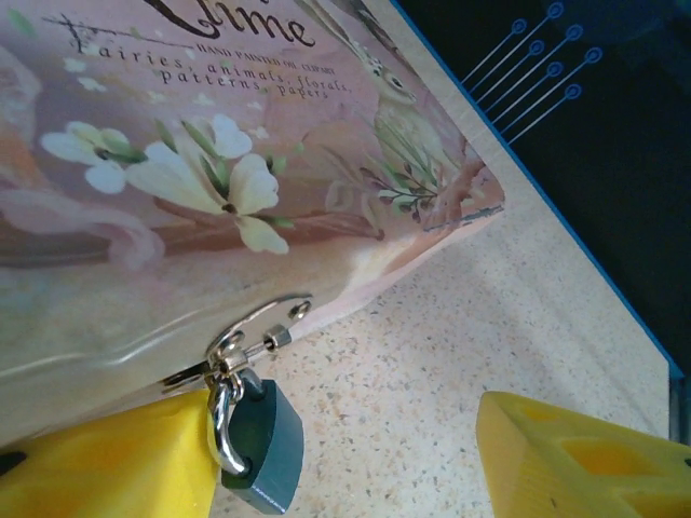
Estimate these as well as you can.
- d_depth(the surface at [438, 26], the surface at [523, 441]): 52.8 centimetres
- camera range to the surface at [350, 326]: 19.5 centimetres
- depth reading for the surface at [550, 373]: 28.7 centimetres
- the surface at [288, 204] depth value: 7.9 centimetres
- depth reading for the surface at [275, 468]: 8.6 centimetres
